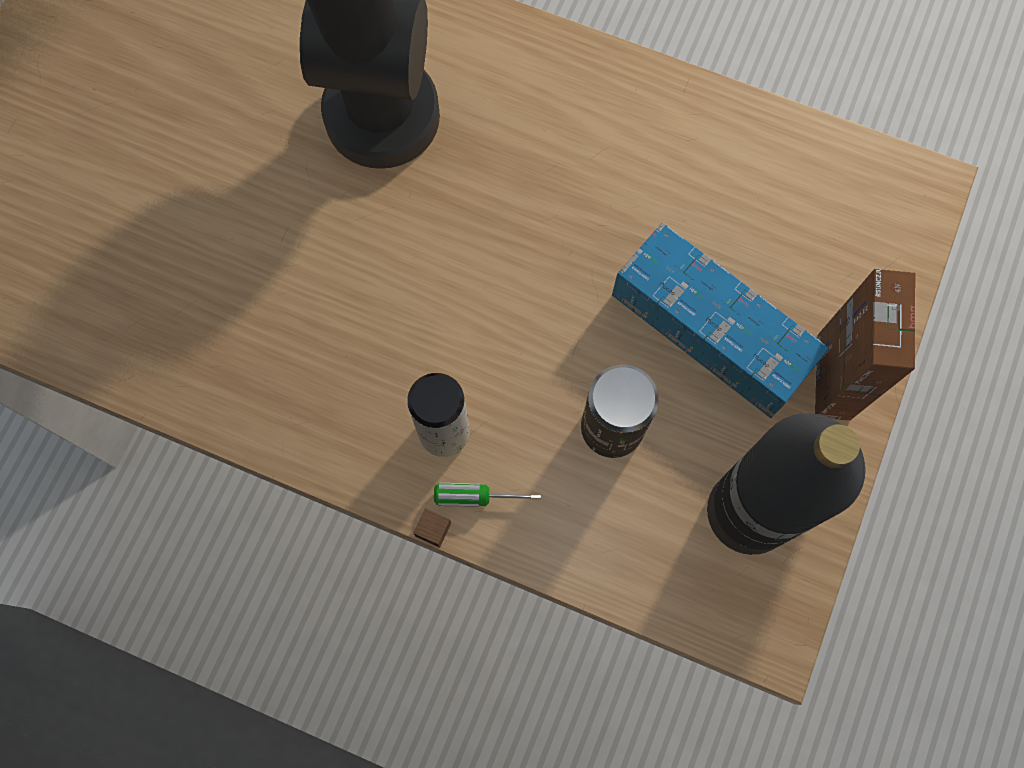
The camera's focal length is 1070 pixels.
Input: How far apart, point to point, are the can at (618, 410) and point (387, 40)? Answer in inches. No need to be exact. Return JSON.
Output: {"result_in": 16}
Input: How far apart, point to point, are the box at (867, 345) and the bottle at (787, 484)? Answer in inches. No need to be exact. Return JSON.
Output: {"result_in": 8}
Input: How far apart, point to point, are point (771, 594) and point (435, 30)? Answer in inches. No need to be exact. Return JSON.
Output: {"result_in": 29}
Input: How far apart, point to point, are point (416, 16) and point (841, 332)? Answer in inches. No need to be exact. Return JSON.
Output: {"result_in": 20}
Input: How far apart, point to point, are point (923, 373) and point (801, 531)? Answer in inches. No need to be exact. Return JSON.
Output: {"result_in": 51}
